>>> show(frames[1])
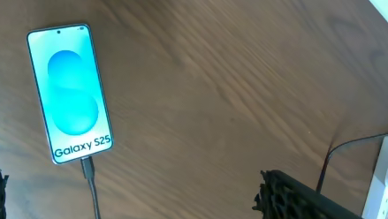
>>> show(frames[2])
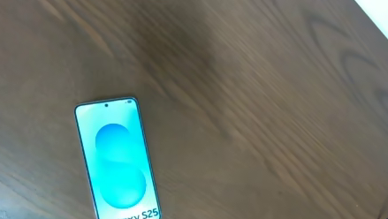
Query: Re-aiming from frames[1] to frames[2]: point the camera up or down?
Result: Up.
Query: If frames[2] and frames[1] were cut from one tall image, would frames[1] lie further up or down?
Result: Down.
